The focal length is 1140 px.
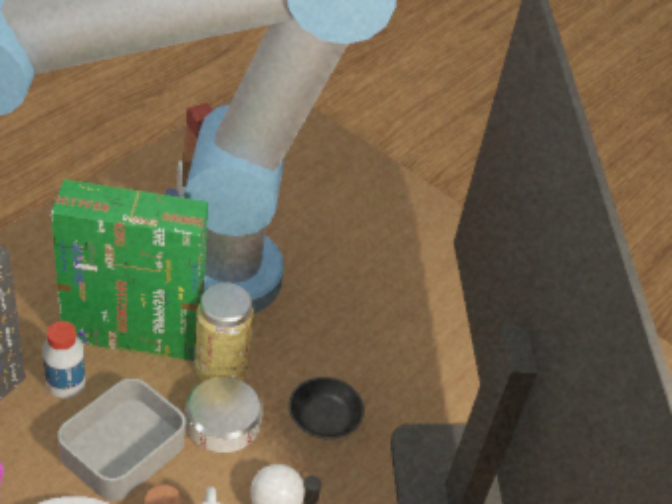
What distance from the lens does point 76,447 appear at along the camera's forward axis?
4.046 feet

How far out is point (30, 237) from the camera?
1444mm

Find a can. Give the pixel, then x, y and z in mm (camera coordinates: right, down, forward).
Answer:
(223, 413), at (-124, 177, 1249)

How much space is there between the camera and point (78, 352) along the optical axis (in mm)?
1245

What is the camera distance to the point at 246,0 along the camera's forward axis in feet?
3.593

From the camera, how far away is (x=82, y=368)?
4.155 ft

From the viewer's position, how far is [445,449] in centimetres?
128.1

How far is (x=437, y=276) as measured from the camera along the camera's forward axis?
148.3cm

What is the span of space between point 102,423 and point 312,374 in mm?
250

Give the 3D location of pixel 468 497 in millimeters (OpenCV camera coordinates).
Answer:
(137, 253, 1169)

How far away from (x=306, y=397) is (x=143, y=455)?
198 millimetres

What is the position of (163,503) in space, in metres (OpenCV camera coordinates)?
(-0.177, 0.258, 1.166)

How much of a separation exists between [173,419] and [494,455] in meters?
0.364

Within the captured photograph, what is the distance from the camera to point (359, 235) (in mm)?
1519
